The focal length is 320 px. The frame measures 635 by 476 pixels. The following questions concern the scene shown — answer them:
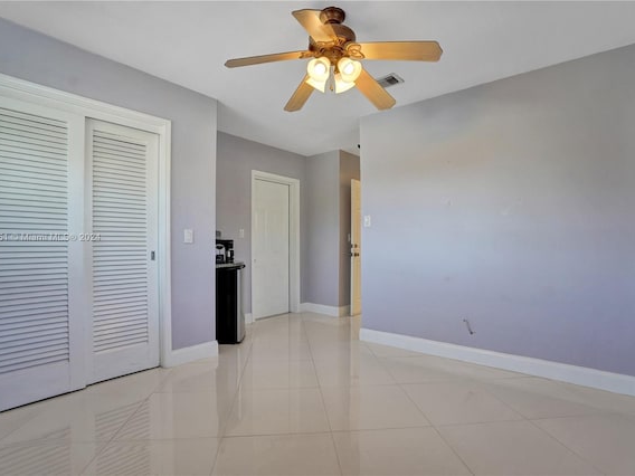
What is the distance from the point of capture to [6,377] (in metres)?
2.05

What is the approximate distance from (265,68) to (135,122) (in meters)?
1.15

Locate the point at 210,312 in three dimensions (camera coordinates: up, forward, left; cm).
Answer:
(-72, 313, 104)

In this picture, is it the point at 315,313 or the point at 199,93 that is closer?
the point at 199,93

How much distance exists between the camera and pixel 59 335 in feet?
7.45

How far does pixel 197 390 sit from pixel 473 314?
242cm

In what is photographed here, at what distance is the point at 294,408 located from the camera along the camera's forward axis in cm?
211

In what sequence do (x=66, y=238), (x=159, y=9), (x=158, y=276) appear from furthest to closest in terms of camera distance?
(x=158, y=276) → (x=66, y=238) → (x=159, y=9)

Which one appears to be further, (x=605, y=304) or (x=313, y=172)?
(x=313, y=172)

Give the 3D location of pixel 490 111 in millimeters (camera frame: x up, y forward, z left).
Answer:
(1122, 2873, -1528)

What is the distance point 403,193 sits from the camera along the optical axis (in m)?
3.40

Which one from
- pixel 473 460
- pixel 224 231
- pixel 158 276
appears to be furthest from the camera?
pixel 224 231

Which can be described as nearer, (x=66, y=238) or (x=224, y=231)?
(x=66, y=238)

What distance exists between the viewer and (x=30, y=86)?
2.13 metres

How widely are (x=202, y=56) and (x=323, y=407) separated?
265 centimetres

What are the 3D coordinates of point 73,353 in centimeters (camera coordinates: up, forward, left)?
(-84, 233, 177)

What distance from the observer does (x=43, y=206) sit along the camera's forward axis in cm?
221

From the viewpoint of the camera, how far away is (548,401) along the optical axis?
2222 millimetres

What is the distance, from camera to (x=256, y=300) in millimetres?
4654

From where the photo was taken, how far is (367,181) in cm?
366

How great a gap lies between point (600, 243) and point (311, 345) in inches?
104

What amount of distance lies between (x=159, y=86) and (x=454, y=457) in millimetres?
3356

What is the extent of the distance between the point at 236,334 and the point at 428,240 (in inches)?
88.5
